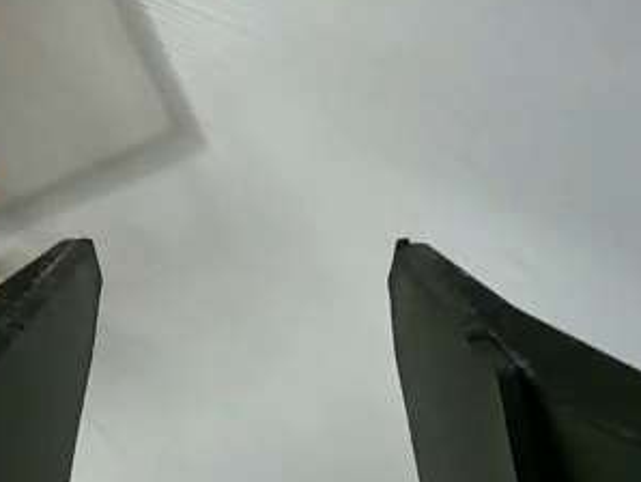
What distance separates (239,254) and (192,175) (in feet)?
0.12

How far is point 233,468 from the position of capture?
1.149 feet

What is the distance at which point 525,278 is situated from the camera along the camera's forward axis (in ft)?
1.18

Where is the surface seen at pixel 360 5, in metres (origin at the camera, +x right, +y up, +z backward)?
(0.017, 0.099, -0.352)

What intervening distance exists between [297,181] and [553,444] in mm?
282

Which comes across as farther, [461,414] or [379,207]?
[379,207]

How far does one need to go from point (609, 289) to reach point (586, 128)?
0.07 meters

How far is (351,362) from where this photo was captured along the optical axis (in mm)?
354

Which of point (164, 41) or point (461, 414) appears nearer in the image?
point (461, 414)

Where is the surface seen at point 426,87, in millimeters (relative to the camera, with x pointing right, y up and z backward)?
(44, 65, -355)

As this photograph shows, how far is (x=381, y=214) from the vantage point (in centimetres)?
35.4

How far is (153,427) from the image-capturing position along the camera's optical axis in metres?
0.35

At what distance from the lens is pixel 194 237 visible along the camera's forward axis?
0.35 metres

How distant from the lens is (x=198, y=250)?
347 mm

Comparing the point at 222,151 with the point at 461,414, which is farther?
the point at 222,151

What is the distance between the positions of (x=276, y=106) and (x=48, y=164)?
9.8 cm

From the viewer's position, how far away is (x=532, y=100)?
360 millimetres

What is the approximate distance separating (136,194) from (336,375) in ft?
0.36

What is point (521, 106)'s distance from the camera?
0.36 m

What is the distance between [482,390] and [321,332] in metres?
0.26

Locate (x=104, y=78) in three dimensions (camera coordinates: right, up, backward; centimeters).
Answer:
(-9.0, 6.7, -34.2)
